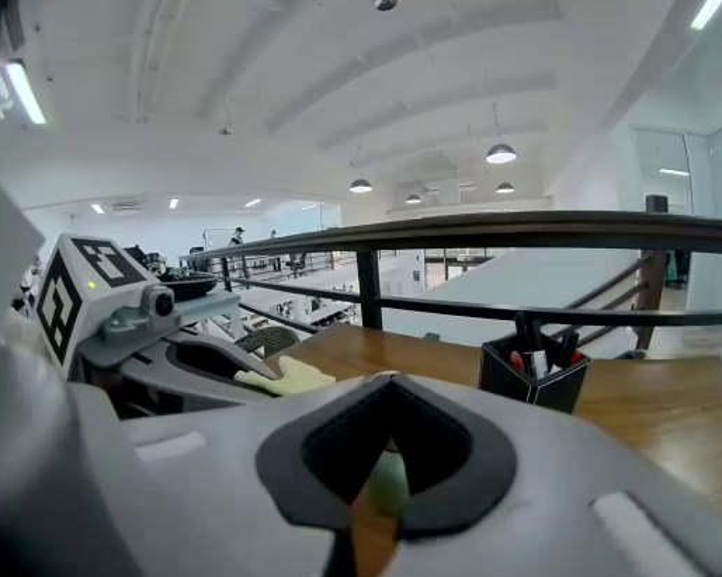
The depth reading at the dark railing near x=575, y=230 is 0.29 m.
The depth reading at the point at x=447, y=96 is 2.73 m.
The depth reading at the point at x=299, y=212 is 6.11 m.
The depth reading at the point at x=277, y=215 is 6.18 m.
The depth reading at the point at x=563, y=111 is 1.85 m.
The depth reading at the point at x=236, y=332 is 1.12 m.
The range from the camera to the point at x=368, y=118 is 3.60 m.
